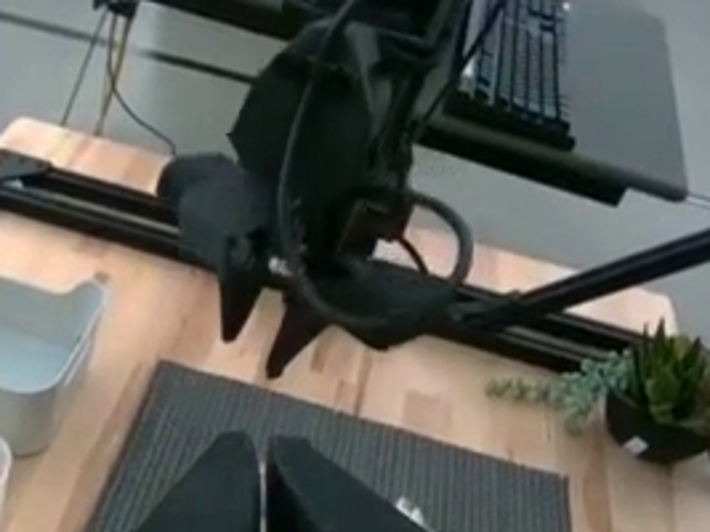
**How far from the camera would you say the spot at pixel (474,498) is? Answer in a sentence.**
Its depth is about 702 mm.

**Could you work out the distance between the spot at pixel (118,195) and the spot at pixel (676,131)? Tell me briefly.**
Approximately 720 mm.

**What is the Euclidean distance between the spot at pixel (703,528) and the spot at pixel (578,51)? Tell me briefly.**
Approximately 730 mm.

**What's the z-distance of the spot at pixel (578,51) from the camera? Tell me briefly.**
Approximately 1277 mm.

